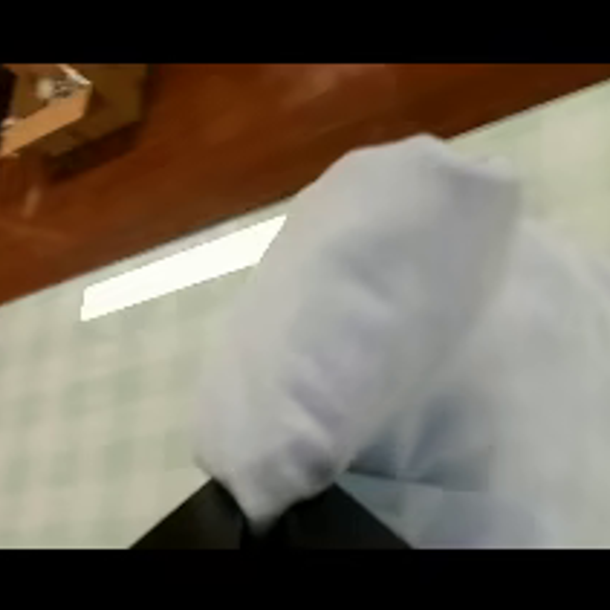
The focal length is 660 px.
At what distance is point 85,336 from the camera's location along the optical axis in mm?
735

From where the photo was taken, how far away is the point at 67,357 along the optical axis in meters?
0.74

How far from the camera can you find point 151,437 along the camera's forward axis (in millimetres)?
631

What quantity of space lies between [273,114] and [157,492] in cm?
125.7

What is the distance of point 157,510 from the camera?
1.963 feet

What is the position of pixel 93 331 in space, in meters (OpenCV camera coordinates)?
(-0.237, 0.029, 0.731)

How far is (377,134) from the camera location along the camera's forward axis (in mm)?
1479

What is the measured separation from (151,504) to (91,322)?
23.7 centimetres

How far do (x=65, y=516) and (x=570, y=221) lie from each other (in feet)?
1.77

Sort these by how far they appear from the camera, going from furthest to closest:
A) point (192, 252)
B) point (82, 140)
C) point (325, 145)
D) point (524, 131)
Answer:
point (82, 140)
point (325, 145)
point (192, 252)
point (524, 131)

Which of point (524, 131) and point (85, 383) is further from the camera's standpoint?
point (85, 383)

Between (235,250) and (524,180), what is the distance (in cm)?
27.8

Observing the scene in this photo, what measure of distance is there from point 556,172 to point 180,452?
1.293 ft

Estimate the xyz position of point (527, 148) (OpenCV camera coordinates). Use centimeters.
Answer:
(17.0, -11.9, 53.0)

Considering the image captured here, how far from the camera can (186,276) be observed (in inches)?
26.98

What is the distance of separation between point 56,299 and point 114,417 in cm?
20.2

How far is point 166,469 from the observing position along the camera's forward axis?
1.996 ft

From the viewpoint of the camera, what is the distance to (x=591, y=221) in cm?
48.5

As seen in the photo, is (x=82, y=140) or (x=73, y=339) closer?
(x=73, y=339)

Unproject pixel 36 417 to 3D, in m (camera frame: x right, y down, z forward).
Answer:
(-0.306, 0.128, 0.732)

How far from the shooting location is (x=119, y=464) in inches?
25.24

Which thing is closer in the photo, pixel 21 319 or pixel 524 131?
pixel 524 131

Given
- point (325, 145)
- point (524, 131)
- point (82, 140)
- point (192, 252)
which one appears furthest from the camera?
point (82, 140)
